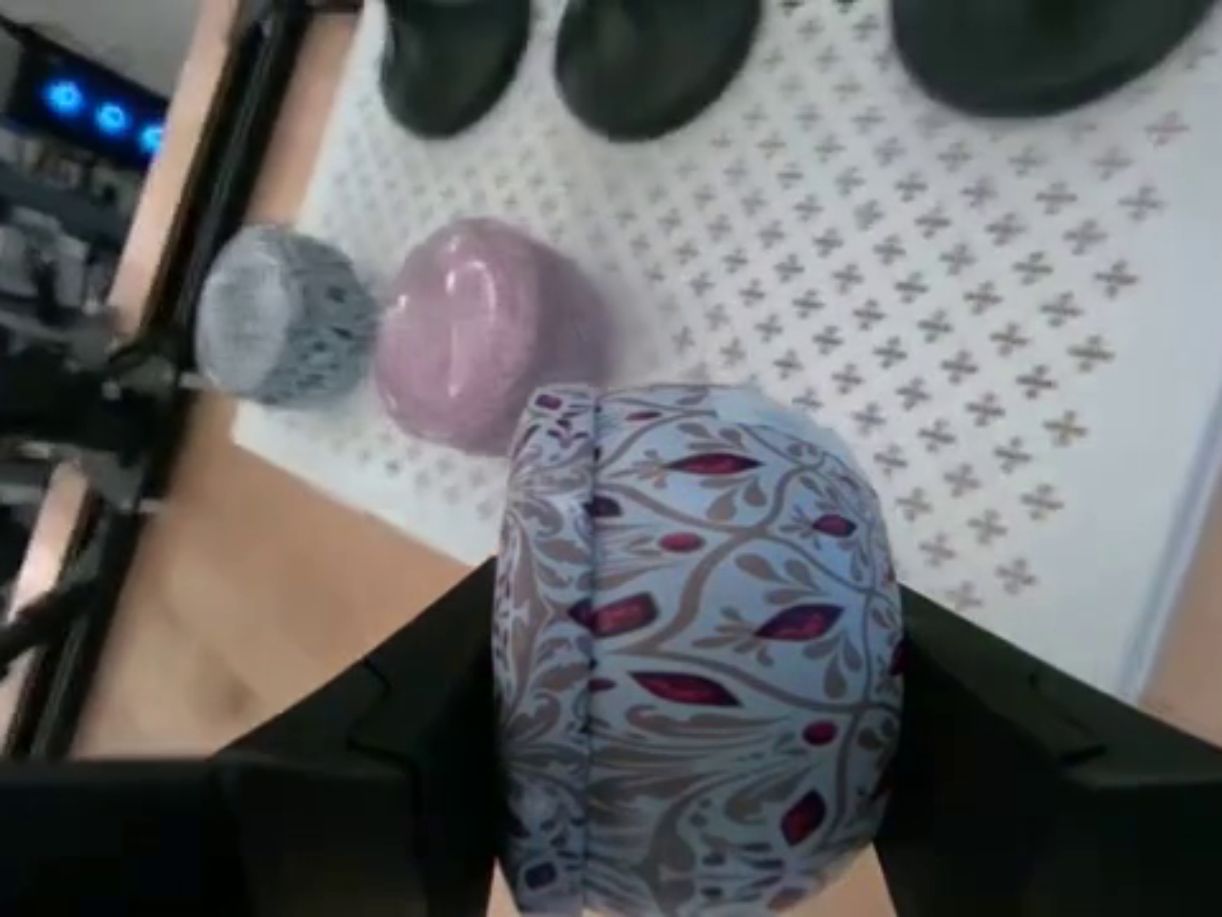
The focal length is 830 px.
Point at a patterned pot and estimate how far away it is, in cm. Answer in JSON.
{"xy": [701, 607], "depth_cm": 7.4}
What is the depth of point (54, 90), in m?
2.17
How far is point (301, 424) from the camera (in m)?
0.32
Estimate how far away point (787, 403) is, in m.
0.20
